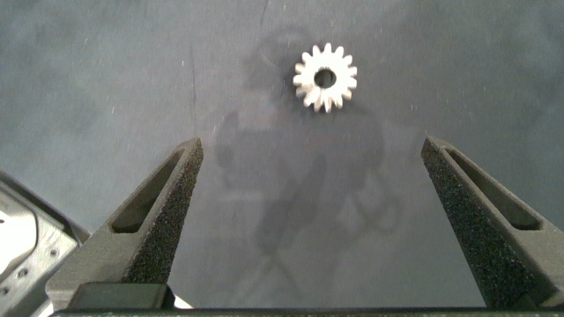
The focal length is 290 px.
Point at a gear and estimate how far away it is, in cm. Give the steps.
Position in the image: (323, 80)
Endpoints: (293, 77), (352, 77)
Size in the image = 352 − 293 = 59 px
Actual size ≈ 3.9 cm
Distance = focal length × actual size / size in the image = 290 × 3.9 / 59 = 19.2 cm
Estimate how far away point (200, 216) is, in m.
0.257
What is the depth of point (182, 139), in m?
0.233
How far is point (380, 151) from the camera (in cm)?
23.1
